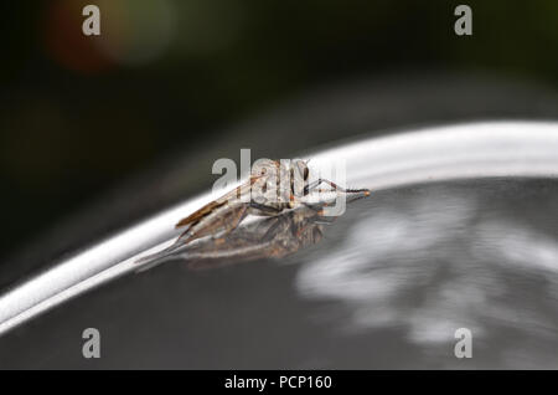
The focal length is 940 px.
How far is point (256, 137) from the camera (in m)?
0.110
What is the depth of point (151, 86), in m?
0.107
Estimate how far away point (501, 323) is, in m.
0.082
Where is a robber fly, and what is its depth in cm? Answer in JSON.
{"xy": [253, 201], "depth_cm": 9.9}
